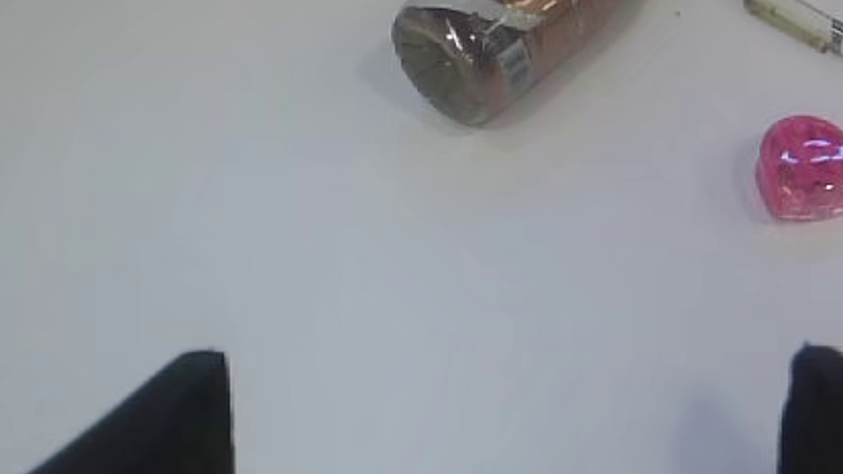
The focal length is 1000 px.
Fingertips to the pen seen at (766, 1): how far? 36.1cm
Distance between end-effector fingertips and the bottle seen at (487, 31)? 27.8cm
